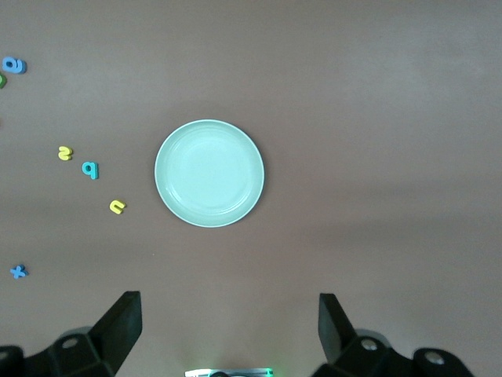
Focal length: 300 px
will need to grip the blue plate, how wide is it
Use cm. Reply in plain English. I'd say 19.9 cm.
